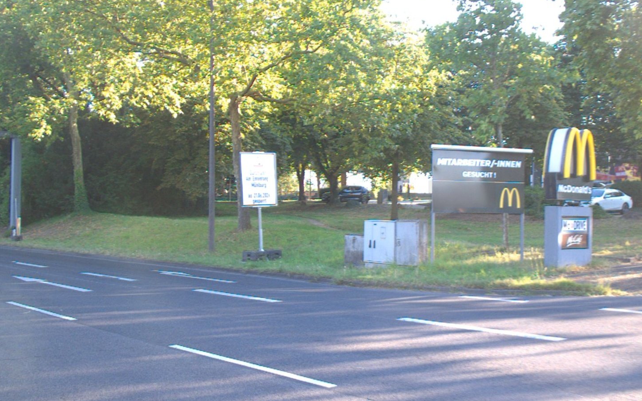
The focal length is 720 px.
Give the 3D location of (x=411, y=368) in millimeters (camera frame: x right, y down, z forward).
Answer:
(931, 1654, 7359)

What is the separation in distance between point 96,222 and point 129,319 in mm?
30578

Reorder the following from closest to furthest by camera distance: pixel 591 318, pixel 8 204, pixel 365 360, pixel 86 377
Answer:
pixel 86 377 < pixel 365 360 < pixel 591 318 < pixel 8 204

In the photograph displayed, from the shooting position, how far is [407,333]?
9522mm

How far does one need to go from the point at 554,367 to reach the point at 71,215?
3926 centimetres

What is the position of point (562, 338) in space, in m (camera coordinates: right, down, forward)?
(3.08, 1.67, 8.99)

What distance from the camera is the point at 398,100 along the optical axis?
92.5 ft

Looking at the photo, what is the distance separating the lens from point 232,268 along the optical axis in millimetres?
21327

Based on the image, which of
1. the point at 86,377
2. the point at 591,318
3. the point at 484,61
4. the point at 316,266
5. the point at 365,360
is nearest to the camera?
the point at 86,377

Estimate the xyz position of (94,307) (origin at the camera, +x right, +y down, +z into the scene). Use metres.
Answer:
(-3.94, 1.79, 12.76)

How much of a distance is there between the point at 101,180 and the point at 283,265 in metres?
27.5

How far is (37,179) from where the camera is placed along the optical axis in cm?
4641

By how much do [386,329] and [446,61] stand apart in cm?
1232

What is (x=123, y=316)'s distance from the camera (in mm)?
11628

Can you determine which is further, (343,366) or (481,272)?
(481,272)

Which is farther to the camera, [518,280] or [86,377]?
[518,280]

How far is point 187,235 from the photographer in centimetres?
3128

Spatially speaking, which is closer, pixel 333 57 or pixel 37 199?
pixel 333 57

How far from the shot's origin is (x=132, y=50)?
3331 centimetres

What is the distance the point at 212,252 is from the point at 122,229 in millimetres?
11879

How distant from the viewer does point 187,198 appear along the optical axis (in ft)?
170

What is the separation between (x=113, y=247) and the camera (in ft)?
101

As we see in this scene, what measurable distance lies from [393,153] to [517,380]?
26.2 metres
